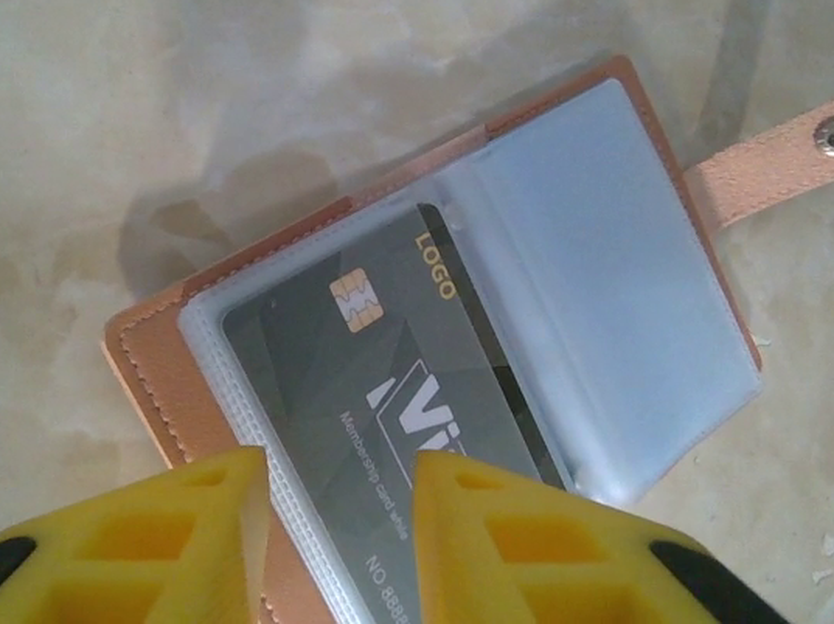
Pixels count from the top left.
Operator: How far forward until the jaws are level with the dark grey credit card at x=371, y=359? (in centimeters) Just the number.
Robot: 3.3
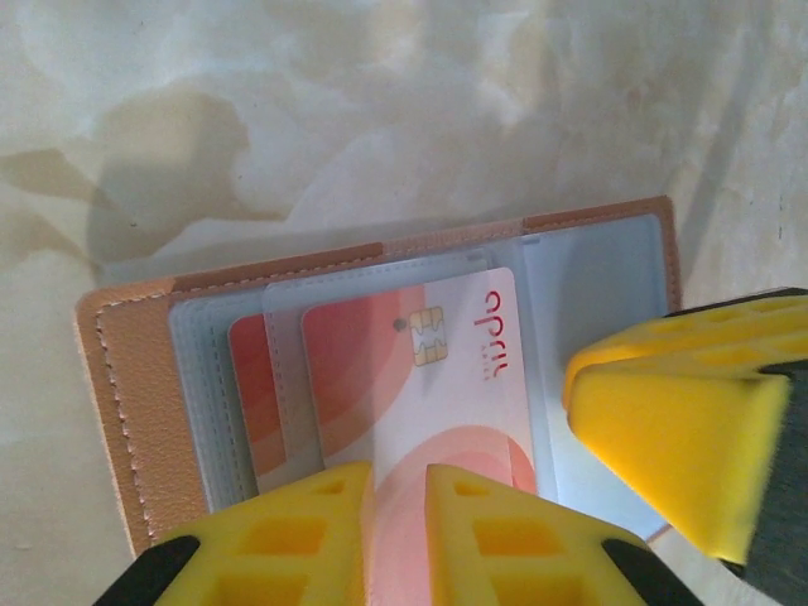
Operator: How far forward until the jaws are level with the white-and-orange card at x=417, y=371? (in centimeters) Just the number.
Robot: 1.7
